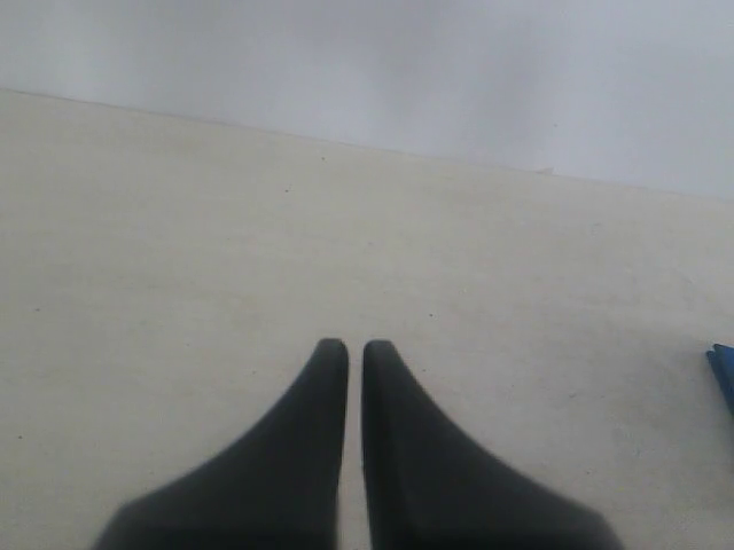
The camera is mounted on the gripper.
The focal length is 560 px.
**How far from the camera would you say the spot at <524, 267> is?**
540 mm

**is the spot at <37, 296> closer than 300 mm to the camera**
No

**Report the depth value at the spot at <130, 103>.**
632 mm

**From the camera, how far is the spot at <715, 363>?**
468 mm

**please estimate depth for the spot at <485, 487>**
63 mm

**Roughly how far is the spot at <670, 403> from the spot at <130, 103> in the actual scene?**
597 mm

**Quick check: how far is the spot at <37, 296> from the spot at <367, 41>?**
413 mm

**Any idea how far the spot at <485, 487> is from the spot at <715, 363>?**
493 mm

